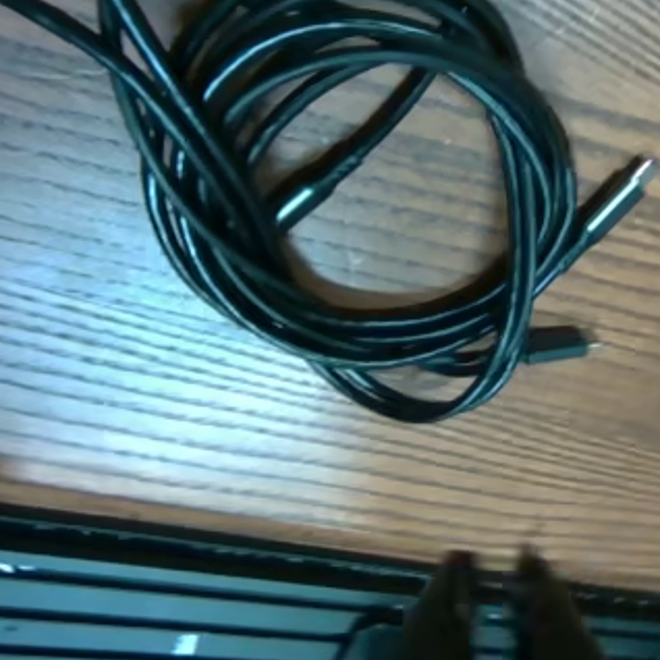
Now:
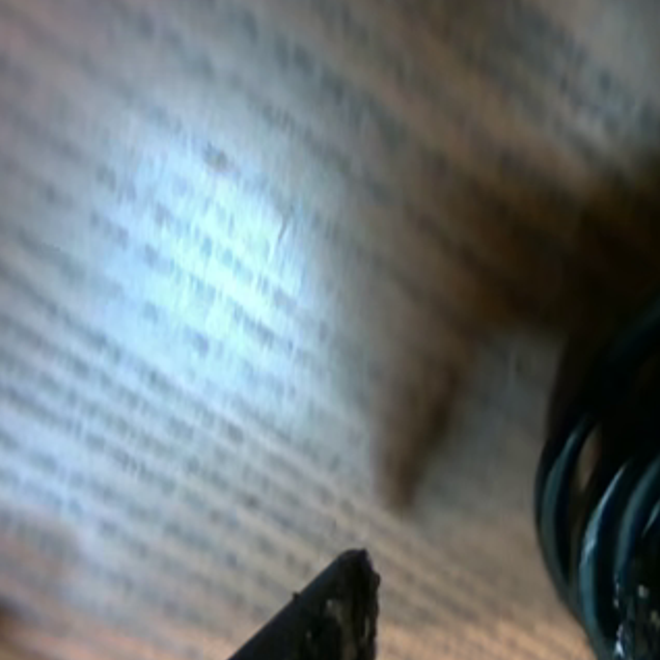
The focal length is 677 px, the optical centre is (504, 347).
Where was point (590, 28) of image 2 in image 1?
[40, 37]
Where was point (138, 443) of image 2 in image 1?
out of view
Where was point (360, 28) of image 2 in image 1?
out of view
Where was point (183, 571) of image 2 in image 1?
[52, 395]
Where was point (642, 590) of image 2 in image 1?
on the gripper
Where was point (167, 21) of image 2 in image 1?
out of view
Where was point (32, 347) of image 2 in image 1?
out of view
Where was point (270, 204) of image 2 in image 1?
out of view
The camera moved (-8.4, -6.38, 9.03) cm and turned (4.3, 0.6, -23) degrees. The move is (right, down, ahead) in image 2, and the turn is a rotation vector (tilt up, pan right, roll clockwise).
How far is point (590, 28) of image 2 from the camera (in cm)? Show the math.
Match in image 1: (40, 37)
Lens distortion: too large to triangulate
Depth ≈ 7.0 cm
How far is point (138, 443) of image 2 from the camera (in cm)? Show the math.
Match in image 1: out of view, so can't triangulate
Depth ≈ 9.8 cm
